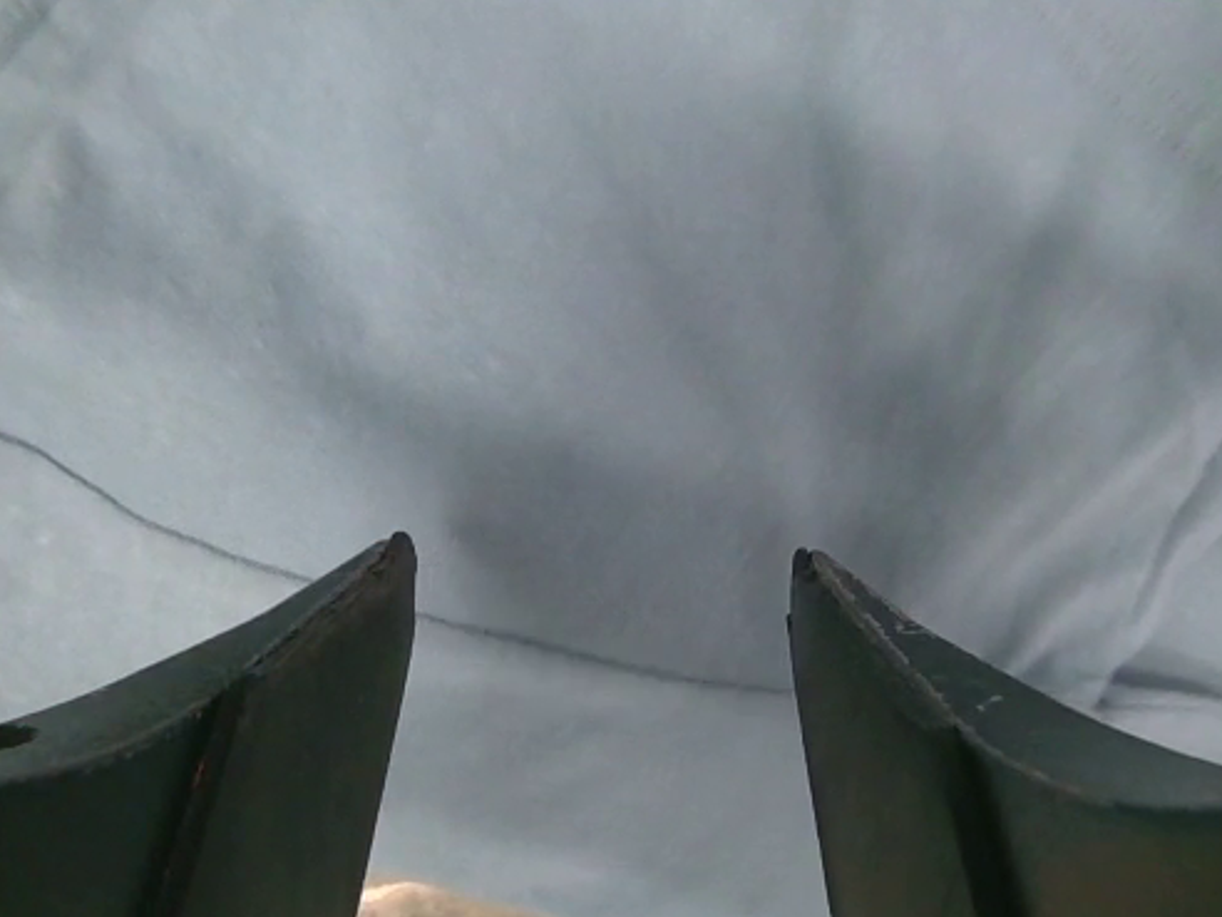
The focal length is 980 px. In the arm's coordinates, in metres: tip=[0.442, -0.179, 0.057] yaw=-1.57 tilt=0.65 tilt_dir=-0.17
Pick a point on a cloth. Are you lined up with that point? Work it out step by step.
Cloth: at (624, 222)
Spot straight below the gripper: (581, 486)
Gap right in the picture: about 0.008 m
Gap up in the picture: about 0.051 m
Picture right, in the arm's axes = (cos(yaw), sin(yaw)) = (cos(-1.57), sin(-1.57)) = (0.001, -1.000)
Picture up, in the arm's axes = (-sin(yaw), cos(yaw)) = (1.000, 0.001)
Move = gap right * picture right + gap up * picture up = 0.008 * (0.001, -1.000) + 0.051 * (1.000, 0.001) = (0.051, -0.008) m
Goal = tip + move = (0.442, -0.179) + (0.051, -0.008) = (0.493, -0.187) m
Length of the move = sqrt(0.051^2 + (-0.008)^2) = 0.052 m
Lined up (within 0.02 m)? 0.052 >= 0.02, so no
